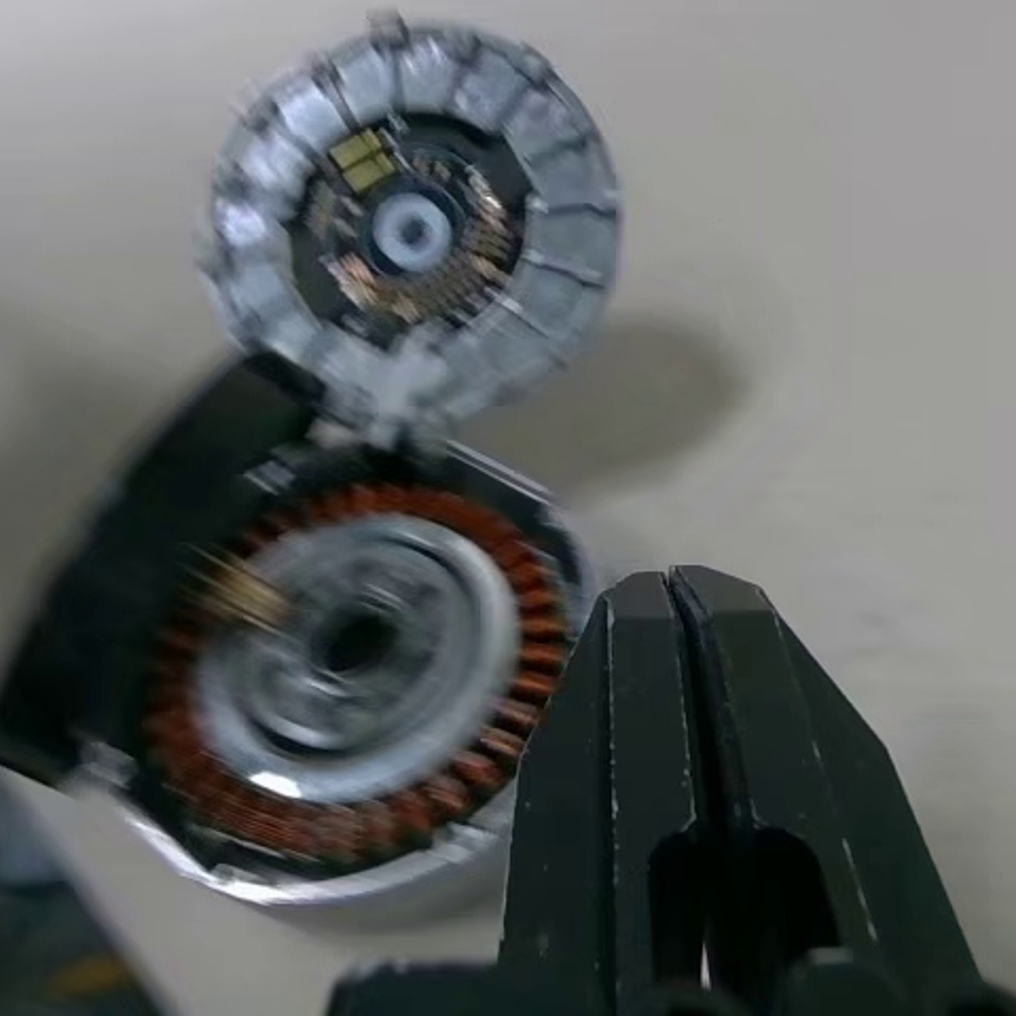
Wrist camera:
Input: will need to grip the lid at (415, 233), how wide is it
(in inches) Format: JSON
Output: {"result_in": 3.5}
Input: So how far away from us is the lid at (415, 233) in this picture? (in inches) Format: JSON
Output: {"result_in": 7.1}
